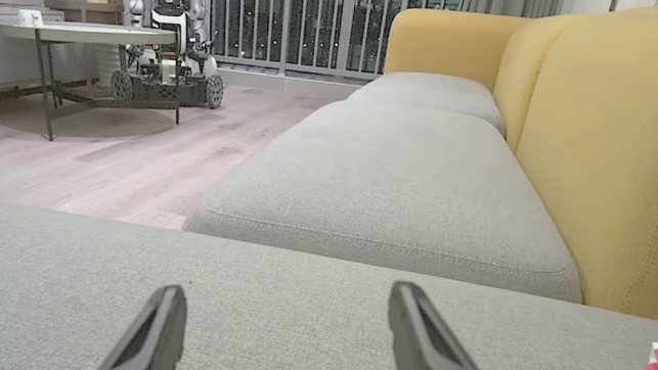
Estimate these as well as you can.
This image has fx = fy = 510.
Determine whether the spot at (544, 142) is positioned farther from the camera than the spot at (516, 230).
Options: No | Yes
Yes
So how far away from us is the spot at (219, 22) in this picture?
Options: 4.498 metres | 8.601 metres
4.498 metres
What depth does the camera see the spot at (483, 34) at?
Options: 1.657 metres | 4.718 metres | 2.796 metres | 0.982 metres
2.796 metres
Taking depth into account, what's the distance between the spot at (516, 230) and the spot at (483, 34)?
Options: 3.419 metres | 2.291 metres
2.291 metres
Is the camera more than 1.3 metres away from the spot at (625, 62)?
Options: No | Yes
No
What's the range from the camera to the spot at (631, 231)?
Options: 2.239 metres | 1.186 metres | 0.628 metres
0.628 metres
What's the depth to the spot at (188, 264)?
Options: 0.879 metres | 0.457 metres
0.457 metres
